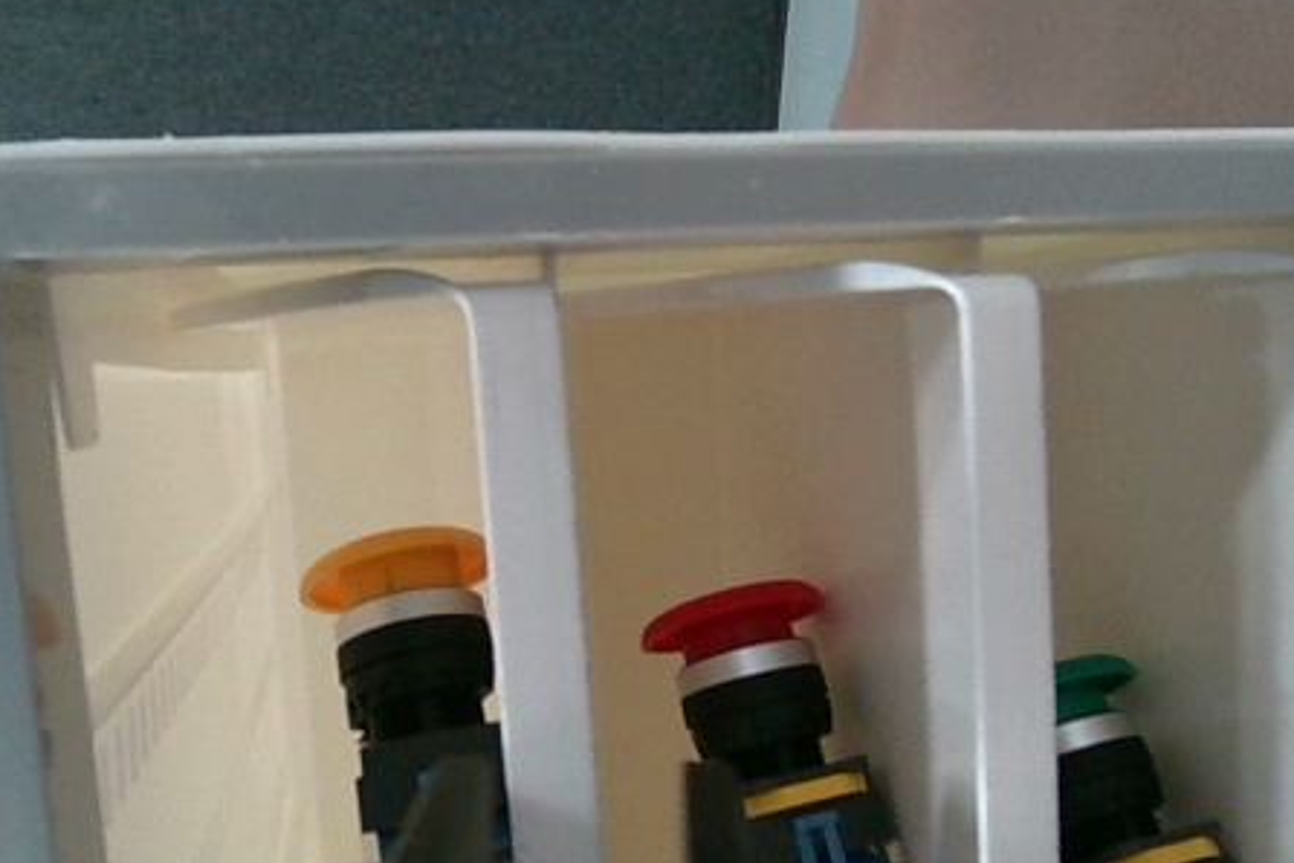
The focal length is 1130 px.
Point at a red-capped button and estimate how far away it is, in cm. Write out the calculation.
Location: (733, 618)
Endpoints: (645, 643), (824, 595)
Apparent size = √((824 - 645)² + (643 - 595)²) = 185 px
True size ≈ 3.7 cm
Distance from the camera = focal length × true size / apparent size = 1130 × 3.7 / 185 = 22.6 cm
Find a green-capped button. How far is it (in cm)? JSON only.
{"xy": [1095, 676], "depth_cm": 23.2}
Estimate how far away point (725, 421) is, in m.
0.268
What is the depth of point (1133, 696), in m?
0.236
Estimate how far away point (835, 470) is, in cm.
21.3
